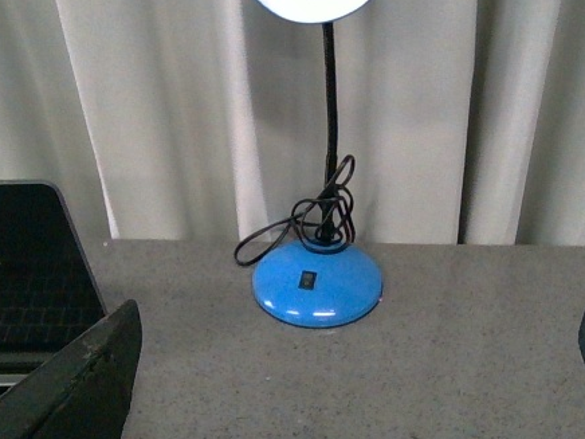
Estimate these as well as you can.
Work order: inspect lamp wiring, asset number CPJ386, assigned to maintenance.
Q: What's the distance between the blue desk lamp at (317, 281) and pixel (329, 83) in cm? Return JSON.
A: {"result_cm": 19.6}
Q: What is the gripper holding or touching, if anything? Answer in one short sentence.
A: The gripper isn't holding anything.
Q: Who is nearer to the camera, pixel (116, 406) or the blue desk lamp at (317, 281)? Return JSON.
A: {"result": "pixel (116, 406)"}
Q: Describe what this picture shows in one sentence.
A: A blue desk lamp with its black cord bundled around its neck stands on a speckled grey-brown surface in front of pale curtains, with part of a dark laptop at the left.
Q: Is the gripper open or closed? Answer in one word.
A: Open
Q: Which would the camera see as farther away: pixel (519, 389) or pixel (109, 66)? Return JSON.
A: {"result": "pixel (109, 66)"}
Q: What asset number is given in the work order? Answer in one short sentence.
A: The asset number is CPJ386.
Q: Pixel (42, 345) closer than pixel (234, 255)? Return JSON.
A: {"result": true}
